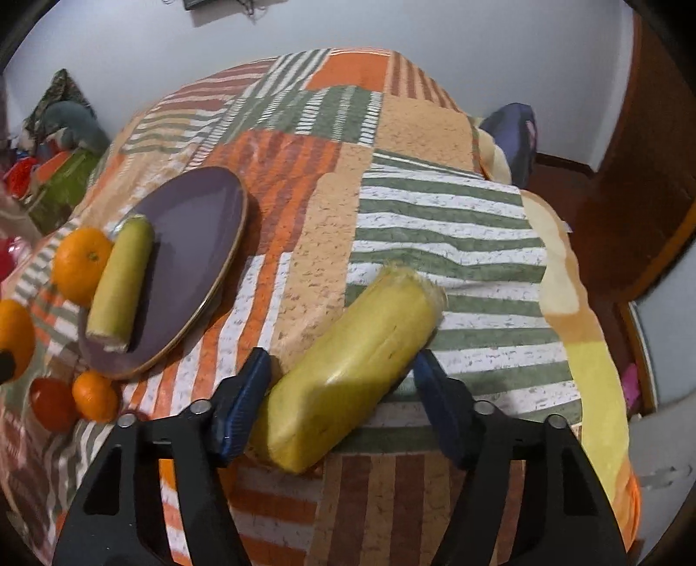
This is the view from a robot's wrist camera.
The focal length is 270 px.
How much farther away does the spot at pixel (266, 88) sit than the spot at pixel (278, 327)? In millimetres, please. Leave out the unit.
197
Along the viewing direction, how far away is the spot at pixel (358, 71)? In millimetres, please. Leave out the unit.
322
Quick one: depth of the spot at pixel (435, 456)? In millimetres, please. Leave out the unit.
97
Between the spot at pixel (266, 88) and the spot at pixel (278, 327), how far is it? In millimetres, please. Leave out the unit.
399
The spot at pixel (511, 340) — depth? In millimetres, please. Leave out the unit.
121
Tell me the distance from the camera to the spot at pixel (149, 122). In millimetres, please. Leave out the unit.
303
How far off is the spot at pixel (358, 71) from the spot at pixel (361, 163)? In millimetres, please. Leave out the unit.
227
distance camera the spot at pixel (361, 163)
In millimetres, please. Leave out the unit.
253
